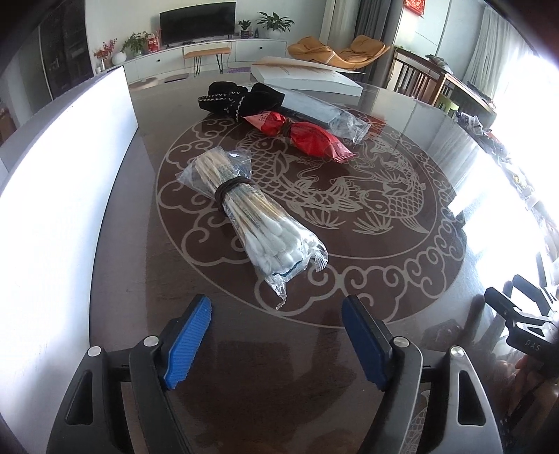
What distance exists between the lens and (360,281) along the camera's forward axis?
5.60 inches

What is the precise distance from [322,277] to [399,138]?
275 mm

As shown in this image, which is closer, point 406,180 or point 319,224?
point 319,224

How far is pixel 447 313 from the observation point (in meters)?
0.131

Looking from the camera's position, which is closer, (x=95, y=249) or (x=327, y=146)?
(x=95, y=249)

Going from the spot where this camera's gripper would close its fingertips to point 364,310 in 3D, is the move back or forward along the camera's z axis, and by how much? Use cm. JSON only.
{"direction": "back", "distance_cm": 3.9}

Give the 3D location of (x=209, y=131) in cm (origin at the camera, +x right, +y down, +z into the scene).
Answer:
(-7.6, -13.1, 22.2)

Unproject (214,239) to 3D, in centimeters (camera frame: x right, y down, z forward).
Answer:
(-4.2, -0.3, 15.0)

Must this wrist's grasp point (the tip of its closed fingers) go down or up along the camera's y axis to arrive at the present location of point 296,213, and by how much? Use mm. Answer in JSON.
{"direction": "up", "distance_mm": 58}

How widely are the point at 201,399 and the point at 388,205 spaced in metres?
0.216

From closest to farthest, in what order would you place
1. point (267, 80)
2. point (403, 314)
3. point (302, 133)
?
point (403, 314) < point (302, 133) < point (267, 80)

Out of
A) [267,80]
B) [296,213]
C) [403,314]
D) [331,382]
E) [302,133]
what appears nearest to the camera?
[331,382]

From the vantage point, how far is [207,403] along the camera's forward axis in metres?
0.095

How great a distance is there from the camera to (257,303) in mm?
129

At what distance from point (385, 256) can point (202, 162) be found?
0.539ft

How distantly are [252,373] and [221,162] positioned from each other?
0.147 meters

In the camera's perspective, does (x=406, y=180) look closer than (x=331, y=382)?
No

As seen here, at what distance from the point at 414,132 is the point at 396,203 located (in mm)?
238

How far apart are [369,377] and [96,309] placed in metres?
0.173

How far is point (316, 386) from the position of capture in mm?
105

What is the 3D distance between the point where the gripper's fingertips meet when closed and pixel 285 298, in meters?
0.008

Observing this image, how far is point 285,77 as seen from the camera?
30.1 cm

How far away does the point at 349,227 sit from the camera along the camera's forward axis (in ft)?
0.542

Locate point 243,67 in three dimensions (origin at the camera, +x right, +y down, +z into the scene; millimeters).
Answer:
(-355, -2062, 1897)

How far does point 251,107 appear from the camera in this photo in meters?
0.212

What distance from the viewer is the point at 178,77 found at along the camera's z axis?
1.714 metres

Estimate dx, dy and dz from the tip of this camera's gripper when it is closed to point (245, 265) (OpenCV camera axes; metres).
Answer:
(-0.019, -0.020, 0.011)
